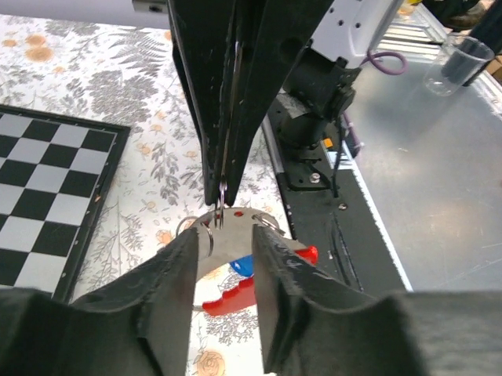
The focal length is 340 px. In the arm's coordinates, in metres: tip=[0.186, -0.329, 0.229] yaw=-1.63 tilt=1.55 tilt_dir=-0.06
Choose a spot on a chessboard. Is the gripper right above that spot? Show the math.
Chessboard: pixel (5, 168)
Spot straight below the gripper: (222, 236)
Error right in the picture ≈ -0.223 m
Error up in the picture ≈ 0.177 m
Picture right, in the arm's axes = (cos(yaw), sin(yaw)) = (cos(-1.63), sin(-1.63)) = (-0.059, -0.998)
Picture up, in the arm's axes = (-sin(yaw), cos(yaw)) = (0.998, -0.059)
Move = error right · picture right + error up · picture up = -0.223 · (-0.059, -0.998) + 0.177 · (0.998, -0.059) = (0.190, 0.212) m
Goal = tip + move = (0.186, -0.329) + (0.190, 0.212) = (0.376, -0.117) m
Length of the move = √(0.190² + 0.212²) = 0.285 m
Lined up (within 0.02 m)? 0.285 ≥ 0.02, so no
